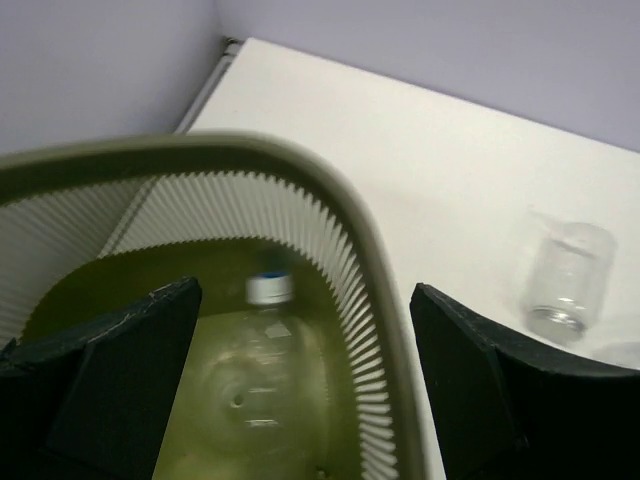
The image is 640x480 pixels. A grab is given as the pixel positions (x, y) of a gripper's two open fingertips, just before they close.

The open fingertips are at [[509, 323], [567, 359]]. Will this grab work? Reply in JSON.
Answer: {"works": false, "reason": "misses"}

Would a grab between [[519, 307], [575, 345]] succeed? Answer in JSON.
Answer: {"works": true}

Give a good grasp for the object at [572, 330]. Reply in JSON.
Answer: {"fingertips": [[532, 294], [562, 349]]}

